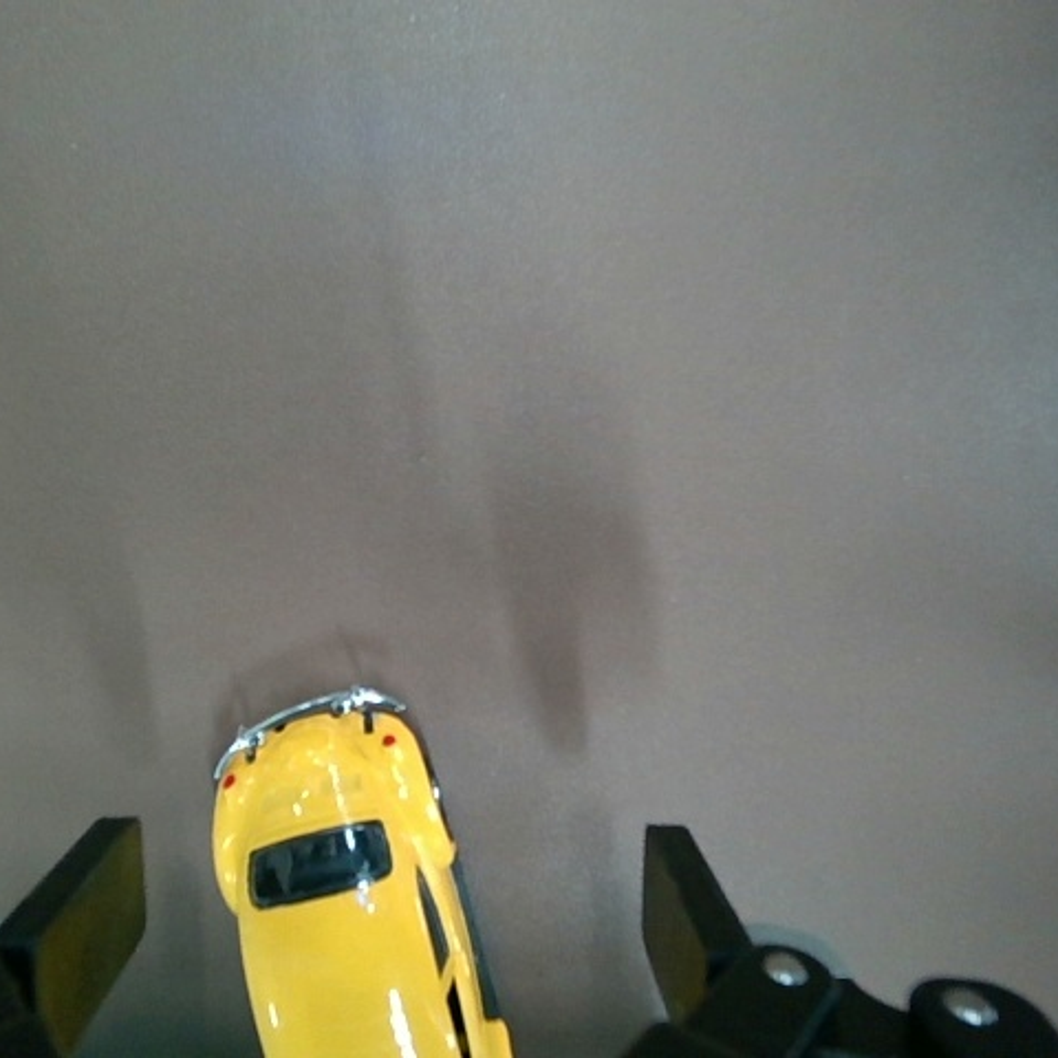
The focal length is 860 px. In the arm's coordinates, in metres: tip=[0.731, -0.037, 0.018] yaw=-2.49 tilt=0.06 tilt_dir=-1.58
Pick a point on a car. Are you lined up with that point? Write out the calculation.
Car: pixel (338, 880)
Going straight down, the gripper lands at: (401, 843)
Gap right in the image ≈ -0.011 m
Gap up in the image ≈ 0.000 m
Image right, in the arm's axes = (cos(yaw), sin(yaw)) = (cos(-2.49), sin(-2.49)) = (-0.795, -0.606)
Image up, in the arm's axes = (-sin(yaw), cos(yaw)) = (0.606, -0.795)
Move = gap right × image right + gap up × image up = -0.011 × (-0.795, -0.606) + 0.000 × (0.606, -0.795) = (0.009, 0.007) m
Target = tip + move = (0.731, -0.037) + (0.009, 0.007) = (0.740, -0.030) m
Length of the move = √(0.009² + 0.007²) = 0.011 m
Lined up (within 0.02 m)? 0.011 < 0.02, so yes
